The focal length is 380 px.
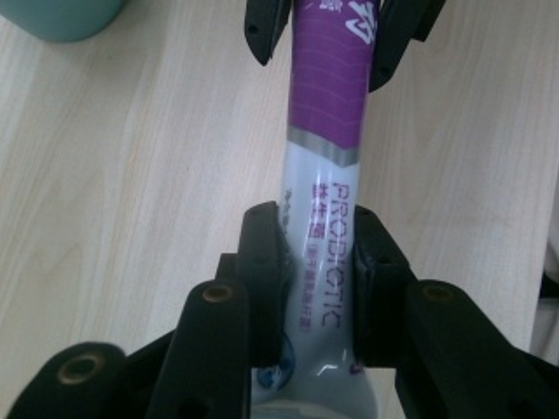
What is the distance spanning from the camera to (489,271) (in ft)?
0.632

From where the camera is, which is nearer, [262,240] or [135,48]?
[262,240]

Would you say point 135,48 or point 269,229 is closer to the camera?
point 269,229

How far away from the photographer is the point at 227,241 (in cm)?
19.8

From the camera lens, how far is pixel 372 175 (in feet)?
0.656

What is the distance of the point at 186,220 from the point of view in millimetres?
200

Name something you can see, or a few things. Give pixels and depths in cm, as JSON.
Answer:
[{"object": "teal cup", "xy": [53, 18], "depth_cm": 18.9}]

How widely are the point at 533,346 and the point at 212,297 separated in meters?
0.306

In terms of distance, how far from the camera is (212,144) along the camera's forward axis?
204 mm

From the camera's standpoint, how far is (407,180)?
0.653 feet

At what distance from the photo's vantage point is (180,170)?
203 mm

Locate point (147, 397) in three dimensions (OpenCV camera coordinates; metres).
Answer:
(-0.022, 0.031, 0.063)

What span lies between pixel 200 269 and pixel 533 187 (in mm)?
177

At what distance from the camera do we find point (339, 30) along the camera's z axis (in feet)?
0.280

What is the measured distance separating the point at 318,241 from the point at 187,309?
3.3 centimetres

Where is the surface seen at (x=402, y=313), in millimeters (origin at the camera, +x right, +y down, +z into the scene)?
(24, 20, 74)

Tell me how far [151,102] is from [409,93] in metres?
0.141
